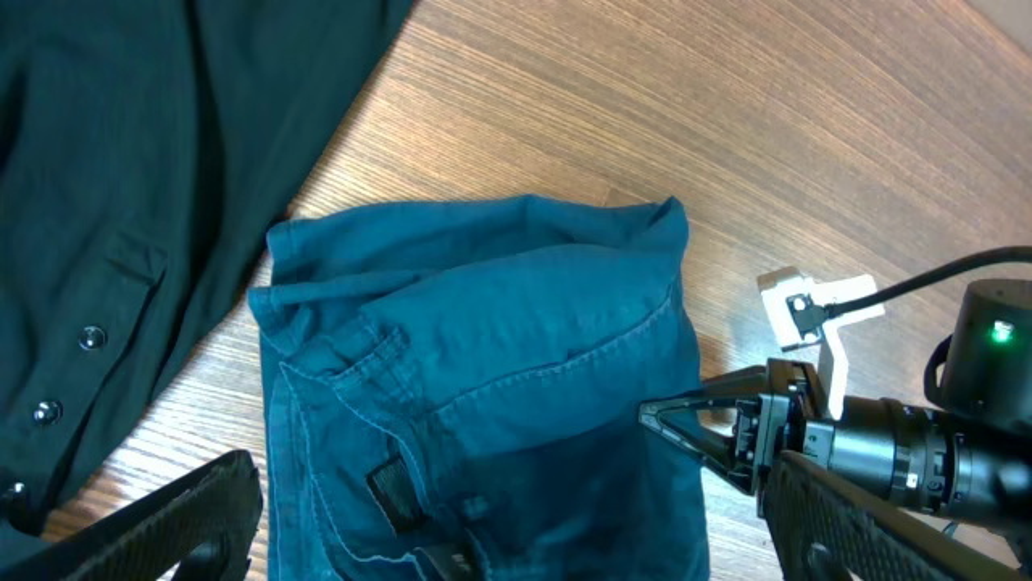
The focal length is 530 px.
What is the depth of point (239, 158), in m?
0.27
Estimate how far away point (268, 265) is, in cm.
27.9
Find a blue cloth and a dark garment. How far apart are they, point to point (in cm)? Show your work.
Blue cloth: at (474, 325), depth ≈ 30.0 cm
Dark garment: at (178, 99), depth ≈ 25.3 cm
Offset across the image ≈ 18.1 cm
Depth offset = 30.0 - 25.3 = 4.7 cm
Straight-line distance = √(offset across the image² + depth offset²) = √(18.1² + 4.7²) = 18.7 cm
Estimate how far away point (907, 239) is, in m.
0.42
